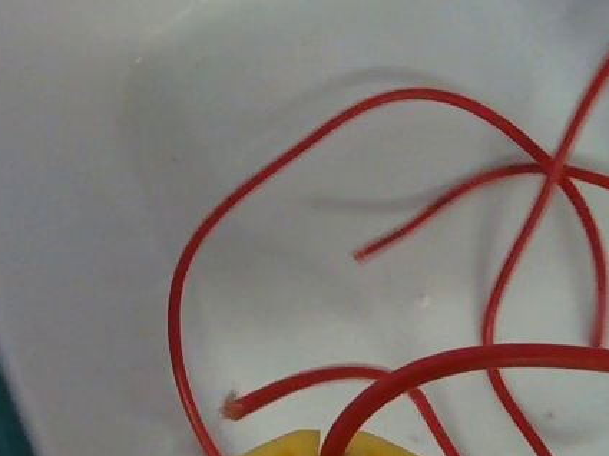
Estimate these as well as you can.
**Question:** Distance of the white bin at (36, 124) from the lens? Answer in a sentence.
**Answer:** The z-distance from the camera to the white bin at (36, 124) is 149mm.

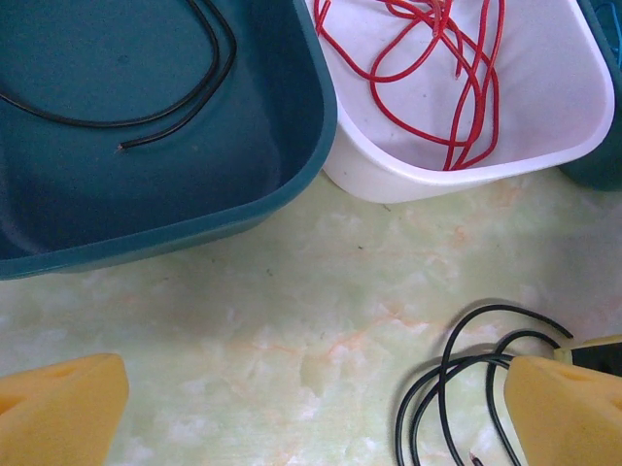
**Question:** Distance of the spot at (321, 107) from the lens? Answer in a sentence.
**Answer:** The z-distance from the camera to the spot at (321, 107) is 153mm.

